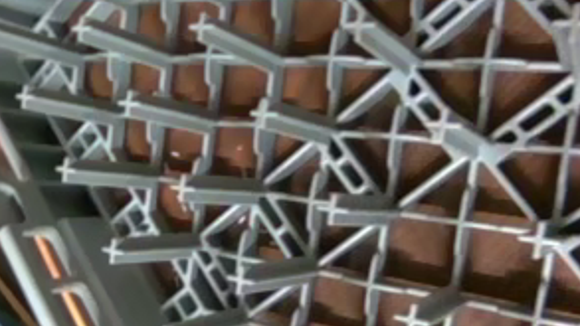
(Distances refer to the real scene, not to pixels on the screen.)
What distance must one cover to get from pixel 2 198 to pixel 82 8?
157 millimetres

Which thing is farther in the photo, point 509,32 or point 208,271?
point 208,271

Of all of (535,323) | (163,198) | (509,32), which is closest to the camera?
(535,323)

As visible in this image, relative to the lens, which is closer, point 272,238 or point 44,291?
point 44,291

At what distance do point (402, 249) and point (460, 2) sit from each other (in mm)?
123

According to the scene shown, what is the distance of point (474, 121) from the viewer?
33.1 cm

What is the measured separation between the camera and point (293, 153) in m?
0.367

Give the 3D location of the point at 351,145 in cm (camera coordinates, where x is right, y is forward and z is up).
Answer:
(3.1, 35.2, 0.9)

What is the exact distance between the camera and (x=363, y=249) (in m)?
0.348

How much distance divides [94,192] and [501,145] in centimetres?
24.6

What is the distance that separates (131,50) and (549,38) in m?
0.213

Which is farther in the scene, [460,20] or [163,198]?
[163,198]

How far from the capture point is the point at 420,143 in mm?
336

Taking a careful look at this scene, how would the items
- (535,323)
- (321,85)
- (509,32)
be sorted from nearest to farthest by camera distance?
(535,323), (509,32), (321,85)

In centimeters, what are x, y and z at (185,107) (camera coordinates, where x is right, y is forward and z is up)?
(-6.0, 36.2, 3.1)

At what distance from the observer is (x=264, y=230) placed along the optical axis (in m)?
0.370

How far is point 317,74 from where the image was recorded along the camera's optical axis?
36.5 cm

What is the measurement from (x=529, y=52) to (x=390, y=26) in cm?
6.7

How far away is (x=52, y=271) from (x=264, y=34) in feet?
0.609

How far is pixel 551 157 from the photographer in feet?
1.033

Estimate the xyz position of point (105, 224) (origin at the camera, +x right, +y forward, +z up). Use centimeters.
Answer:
(-12.0, 40.6, -4.0)

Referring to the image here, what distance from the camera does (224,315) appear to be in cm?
35.9

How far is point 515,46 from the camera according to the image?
1.065 feet
